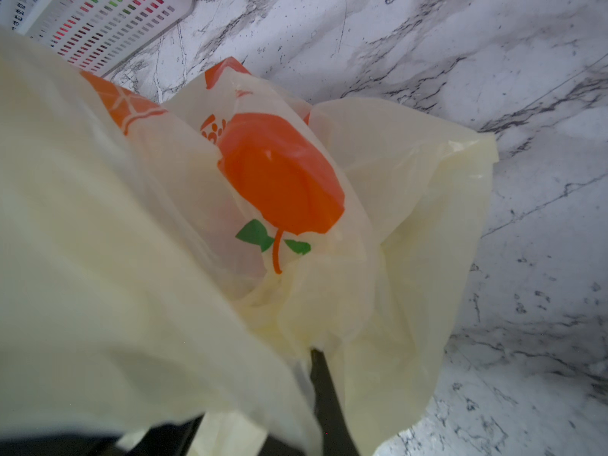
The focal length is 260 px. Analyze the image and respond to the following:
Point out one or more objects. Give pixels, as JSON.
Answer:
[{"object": "bag", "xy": [282, 186]}]

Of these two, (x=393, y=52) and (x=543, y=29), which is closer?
(x=543, y=29)

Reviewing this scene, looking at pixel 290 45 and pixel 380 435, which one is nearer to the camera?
pixel 380 435

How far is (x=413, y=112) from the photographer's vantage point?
0.160 metres

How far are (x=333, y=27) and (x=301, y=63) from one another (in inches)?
1.48

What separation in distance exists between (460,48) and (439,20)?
27 mm

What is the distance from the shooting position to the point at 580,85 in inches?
5.02

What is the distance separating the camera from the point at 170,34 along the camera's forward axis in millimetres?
348

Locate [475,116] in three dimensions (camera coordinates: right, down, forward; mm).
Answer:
(103, -63, 150)

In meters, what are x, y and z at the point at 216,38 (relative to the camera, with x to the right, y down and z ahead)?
(-0.101, -0.204, 0.293)

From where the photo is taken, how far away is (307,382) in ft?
0.257

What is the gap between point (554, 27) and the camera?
0.447 feet

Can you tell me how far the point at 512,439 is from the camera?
0.123 meters

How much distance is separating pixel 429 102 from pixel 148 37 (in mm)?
393

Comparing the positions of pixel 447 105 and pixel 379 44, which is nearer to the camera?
pixel 447 105

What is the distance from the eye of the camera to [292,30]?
23.6 cm

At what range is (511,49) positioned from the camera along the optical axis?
0.476 feet

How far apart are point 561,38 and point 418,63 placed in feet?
0.240
